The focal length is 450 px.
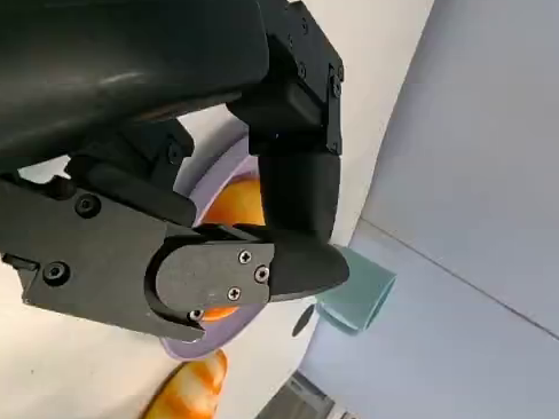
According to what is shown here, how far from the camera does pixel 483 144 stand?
502mm

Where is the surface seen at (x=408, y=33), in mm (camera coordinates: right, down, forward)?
(130, -179, 452)

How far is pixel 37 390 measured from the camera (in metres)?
0.230

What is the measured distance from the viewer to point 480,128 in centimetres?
50.0

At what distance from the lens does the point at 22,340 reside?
7.98 inches

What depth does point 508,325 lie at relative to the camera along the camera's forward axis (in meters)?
0.545

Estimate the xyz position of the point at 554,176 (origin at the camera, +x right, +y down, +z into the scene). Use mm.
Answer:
(286, -34, 466)

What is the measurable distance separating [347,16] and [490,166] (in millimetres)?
281

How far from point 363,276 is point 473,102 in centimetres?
23.0

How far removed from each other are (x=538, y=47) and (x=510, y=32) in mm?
32

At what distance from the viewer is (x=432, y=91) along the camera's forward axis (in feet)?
1.712

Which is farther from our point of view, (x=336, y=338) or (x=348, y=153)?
(x=336, y=338)

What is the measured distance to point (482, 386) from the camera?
591 millimetres

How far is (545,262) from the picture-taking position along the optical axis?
0.497 m

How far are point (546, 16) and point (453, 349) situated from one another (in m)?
0.415

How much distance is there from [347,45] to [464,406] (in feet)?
1.716

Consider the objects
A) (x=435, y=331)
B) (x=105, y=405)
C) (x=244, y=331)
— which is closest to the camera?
(x=105, y=405)

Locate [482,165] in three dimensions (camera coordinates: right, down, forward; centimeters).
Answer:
(23.0, -5.0, 51.0)

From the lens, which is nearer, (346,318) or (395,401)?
(346,318)

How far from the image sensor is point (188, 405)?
0.360 m

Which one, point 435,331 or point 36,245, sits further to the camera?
point 435,331

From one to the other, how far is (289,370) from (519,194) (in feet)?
1.619

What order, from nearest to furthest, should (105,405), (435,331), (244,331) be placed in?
1. (105,405)
2. (244,331)
3. (435,331)
